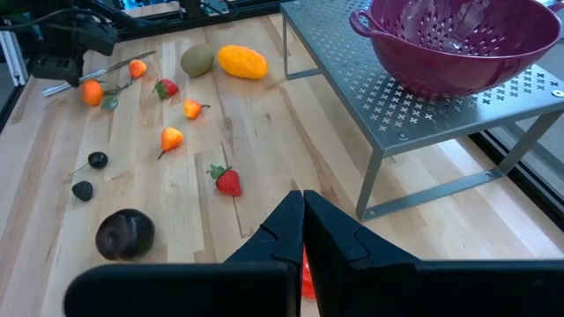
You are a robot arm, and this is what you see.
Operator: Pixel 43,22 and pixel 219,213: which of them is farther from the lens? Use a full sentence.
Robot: Between pixel 43,22 and pixel 219,213, the one lying at greater depth is pixel 43,22.
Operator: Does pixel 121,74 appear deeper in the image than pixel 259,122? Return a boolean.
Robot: true
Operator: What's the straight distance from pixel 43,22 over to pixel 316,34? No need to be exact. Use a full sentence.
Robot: The vector from pixel 43,22 to pixel 316,34 has a length of 43 centimetres.
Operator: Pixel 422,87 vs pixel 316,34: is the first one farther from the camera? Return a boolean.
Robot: false
